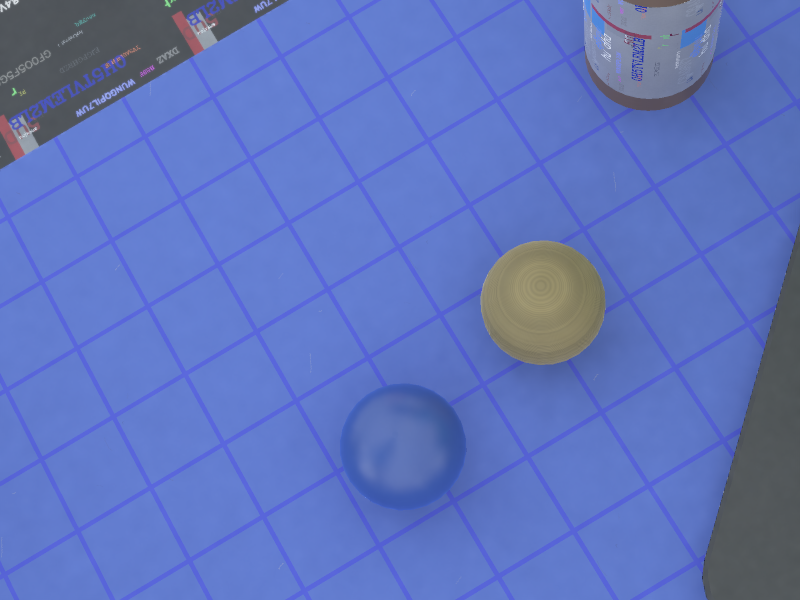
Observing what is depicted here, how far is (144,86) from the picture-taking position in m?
0.79

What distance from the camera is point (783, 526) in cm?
68.0

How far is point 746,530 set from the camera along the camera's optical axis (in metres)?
0.68

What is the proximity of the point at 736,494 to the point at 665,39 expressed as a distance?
0.20m

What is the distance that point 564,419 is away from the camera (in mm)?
715

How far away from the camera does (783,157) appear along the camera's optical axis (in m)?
0.74

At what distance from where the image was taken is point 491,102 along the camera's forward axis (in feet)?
2.50

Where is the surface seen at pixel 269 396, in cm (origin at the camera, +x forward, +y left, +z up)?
(73.5, 6.2, -4.6)

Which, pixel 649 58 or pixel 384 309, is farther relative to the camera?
pixel 384 309

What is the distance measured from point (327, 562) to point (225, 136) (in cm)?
22.0

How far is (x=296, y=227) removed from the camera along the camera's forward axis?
2.482 feet

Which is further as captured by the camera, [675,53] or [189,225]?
[189,225]

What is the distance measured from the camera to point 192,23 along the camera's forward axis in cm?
158.7

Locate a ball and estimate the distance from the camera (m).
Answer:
(403, 446), 0.663 m

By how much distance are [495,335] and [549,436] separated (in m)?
0.06

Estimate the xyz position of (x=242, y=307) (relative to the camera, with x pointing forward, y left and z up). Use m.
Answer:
(0.749, 0.077, -0.004)

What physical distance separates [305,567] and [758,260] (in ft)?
0.84
